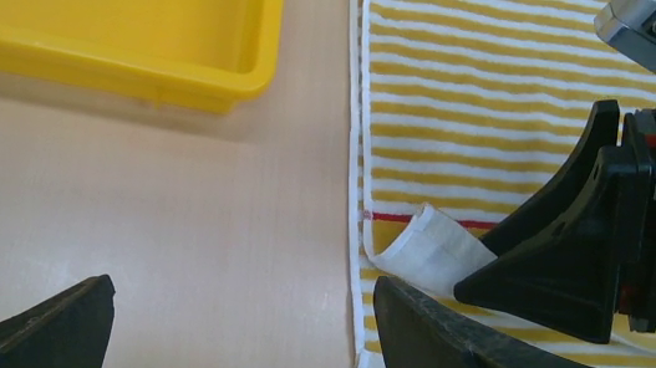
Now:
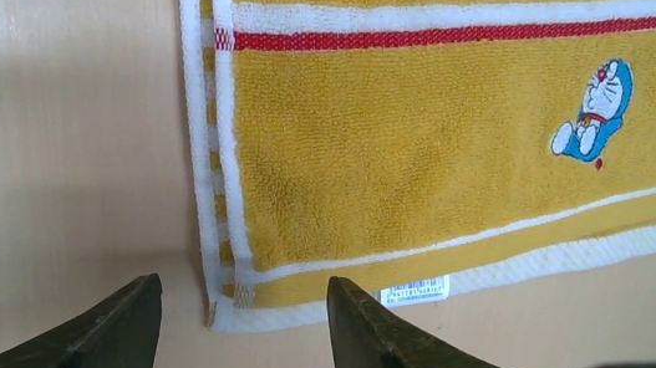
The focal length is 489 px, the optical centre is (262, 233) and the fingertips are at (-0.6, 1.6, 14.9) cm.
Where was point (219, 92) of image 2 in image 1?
[364, 239]
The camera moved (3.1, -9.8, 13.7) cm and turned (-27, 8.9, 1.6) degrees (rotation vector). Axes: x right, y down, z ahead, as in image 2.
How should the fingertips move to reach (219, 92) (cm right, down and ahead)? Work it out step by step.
In image 1: (364, 239)
Lens distortion: small
Corrected for the turn = (364, 239) rotated by (27, -8.9, -1.6) degrees = (289, -9)
Disparity in y = -9 - 92 = -101 px
Pixels from centre = -9 - 233 = -242 px
Depth = (focal length × move down - pixels from centre × move ahead) / disparity = (489 × (-9.8) - (-242) × 13.7) / (-101) = (-4792.2 - (-3315.4)) / (-101) = -1476.8 / (-101) = 14.6 cm
Right of the camera = (x - centre x) × depth / focal length = (219 - 262) × 14.6 / 489 = -1.3 cm
Down from the camera = (y - centre y) × depth / focal length = (92 - 233) × 14.6 / 489 = -4.2 cm
From the fingertips = (right, down, depth) - fingertips = (-1.3, -4.2, 14.6) - (-0.6, 1.6, 14.9) = (-0.7, -5.8, -0.3) cm
Would closing now pinch that exact spot? no
